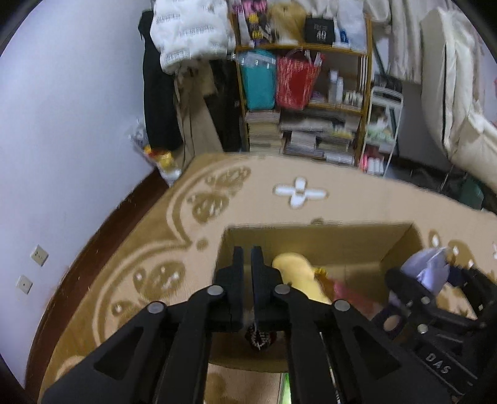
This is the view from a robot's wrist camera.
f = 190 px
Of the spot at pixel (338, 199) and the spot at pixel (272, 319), the spot at pixel (338, 199) is lower.
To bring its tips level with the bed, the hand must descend 0.16 m.
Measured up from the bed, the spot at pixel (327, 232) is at 0.10 m.
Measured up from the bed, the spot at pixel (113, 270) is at 0.00 m.
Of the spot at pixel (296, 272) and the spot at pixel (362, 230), the spot at pixel (296, 272) is lower.
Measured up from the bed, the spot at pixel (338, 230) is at 0.11 m.
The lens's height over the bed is 0.28 m.
